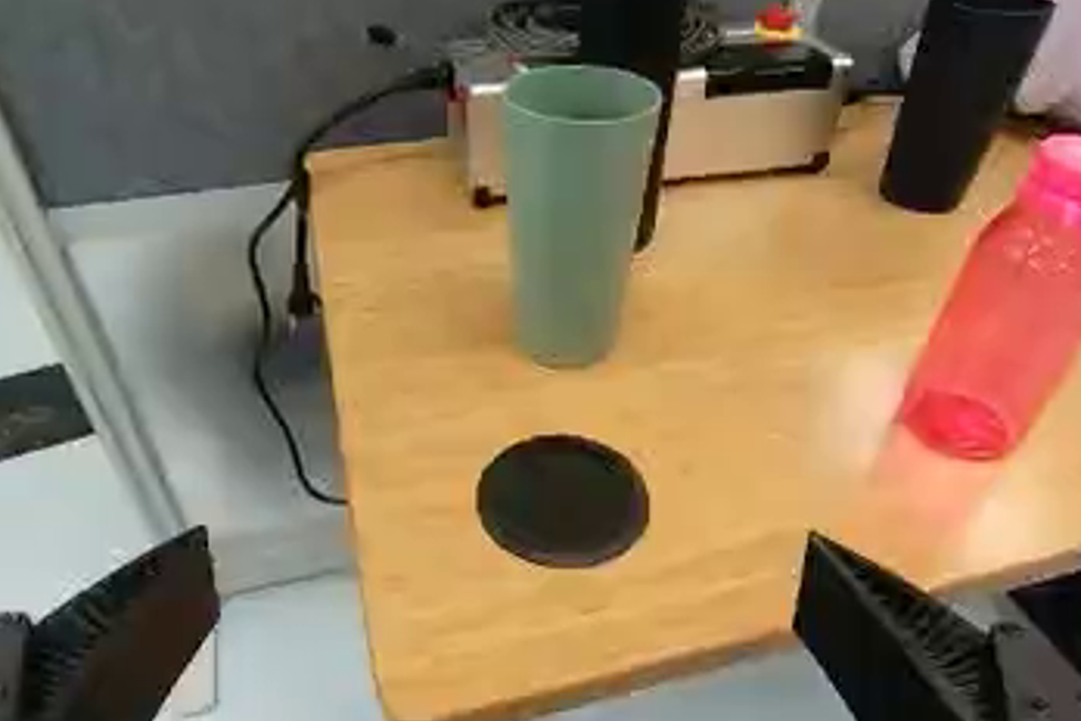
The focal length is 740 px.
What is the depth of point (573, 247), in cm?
42.4
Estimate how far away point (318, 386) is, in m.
0.962
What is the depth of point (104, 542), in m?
1.185
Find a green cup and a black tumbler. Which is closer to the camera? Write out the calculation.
Green cup: at (566, 306), depth ~ 45.2 cm
Black tumbler: at (983, 32), depth ~ 55.3 cm
Compare the depths: 45.2 < 55.3
Closer to the camera: green cup
